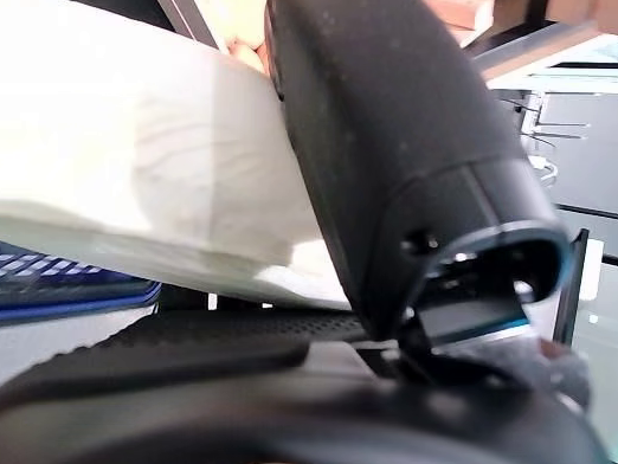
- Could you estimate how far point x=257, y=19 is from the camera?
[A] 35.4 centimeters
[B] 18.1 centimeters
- A
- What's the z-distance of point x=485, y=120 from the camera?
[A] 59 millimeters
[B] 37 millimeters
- A
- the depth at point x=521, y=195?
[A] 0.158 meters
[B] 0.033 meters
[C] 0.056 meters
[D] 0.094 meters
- C
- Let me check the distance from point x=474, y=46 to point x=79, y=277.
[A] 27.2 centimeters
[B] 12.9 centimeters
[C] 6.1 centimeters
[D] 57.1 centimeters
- D
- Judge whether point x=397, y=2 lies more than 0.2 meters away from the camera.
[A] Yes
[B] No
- B
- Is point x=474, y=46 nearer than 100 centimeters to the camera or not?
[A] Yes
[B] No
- A
